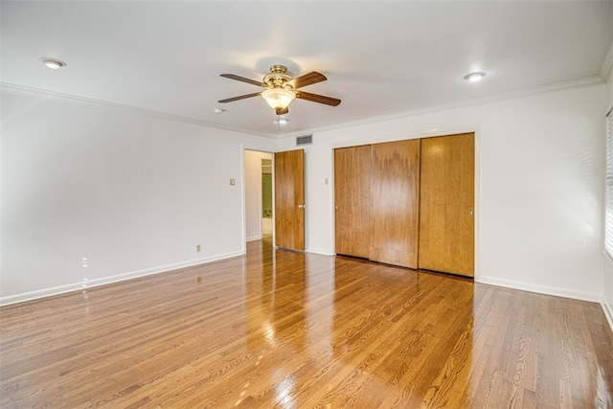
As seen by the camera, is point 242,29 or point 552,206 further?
point 552,206

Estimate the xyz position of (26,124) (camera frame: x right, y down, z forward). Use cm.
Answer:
(-324, -92, 337)

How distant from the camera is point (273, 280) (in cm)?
414

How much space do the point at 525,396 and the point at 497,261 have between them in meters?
2.39

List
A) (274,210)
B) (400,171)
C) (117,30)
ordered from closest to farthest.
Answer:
1. (117,30)
2. (400,171)
3. (274,210)

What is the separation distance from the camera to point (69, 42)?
2.31 m

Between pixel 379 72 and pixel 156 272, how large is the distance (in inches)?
164

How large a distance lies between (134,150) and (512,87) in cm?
504

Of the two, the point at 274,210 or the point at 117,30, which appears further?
the point at 274,210

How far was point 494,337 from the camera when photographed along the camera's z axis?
98.3 inches

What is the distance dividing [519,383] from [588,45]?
9.04 feet

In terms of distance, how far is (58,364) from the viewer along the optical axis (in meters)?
2.18

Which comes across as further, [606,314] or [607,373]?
[606,314]

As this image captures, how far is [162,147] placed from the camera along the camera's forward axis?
4.54 m

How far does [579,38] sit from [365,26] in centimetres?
177

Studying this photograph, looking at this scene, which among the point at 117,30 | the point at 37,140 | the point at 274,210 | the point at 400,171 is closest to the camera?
the point at 117,30

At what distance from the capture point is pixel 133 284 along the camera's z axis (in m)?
3.97

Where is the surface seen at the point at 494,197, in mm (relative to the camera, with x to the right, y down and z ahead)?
(2480, -88, 3836)

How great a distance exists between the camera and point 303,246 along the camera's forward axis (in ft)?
19.6

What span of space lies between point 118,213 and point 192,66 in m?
2.49

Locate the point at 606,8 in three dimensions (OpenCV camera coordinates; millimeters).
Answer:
(1966, -1286, 1906)

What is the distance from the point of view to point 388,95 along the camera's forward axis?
3.69 metres

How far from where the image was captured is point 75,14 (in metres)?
1.96
